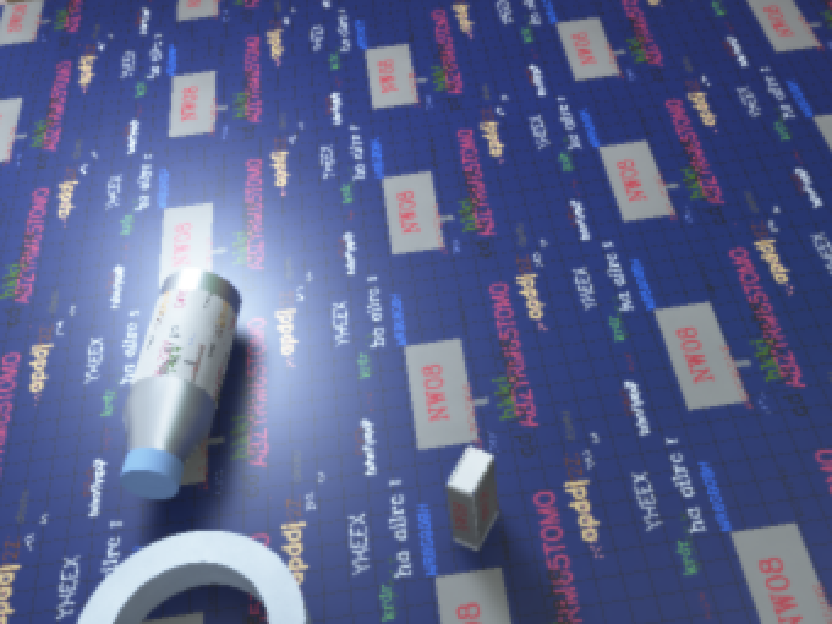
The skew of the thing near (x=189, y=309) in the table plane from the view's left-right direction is 85 deg.
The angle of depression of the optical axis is 49 deg.
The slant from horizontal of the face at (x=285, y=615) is 0 deg.
